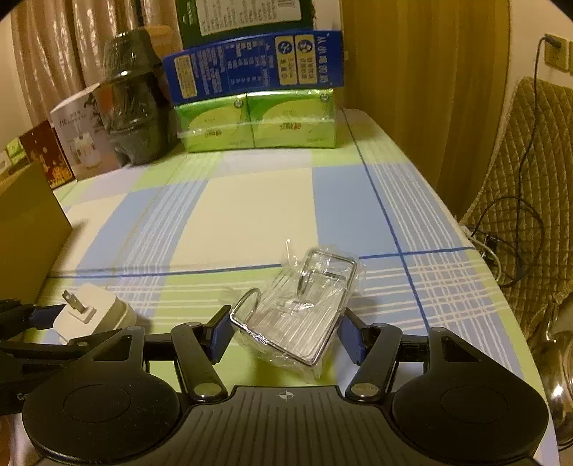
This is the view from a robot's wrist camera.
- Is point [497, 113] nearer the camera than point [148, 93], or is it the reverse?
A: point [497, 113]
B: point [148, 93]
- B
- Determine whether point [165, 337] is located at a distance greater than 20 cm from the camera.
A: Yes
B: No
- B
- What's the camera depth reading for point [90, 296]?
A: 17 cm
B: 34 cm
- A
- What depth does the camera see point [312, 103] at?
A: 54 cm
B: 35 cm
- B
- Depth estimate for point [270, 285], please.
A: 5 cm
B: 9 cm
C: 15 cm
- C
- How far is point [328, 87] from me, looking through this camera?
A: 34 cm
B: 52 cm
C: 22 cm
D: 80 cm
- A
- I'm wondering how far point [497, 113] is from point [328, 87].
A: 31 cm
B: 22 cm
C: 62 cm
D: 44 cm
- C
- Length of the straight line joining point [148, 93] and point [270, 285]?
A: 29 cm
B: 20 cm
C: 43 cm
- C
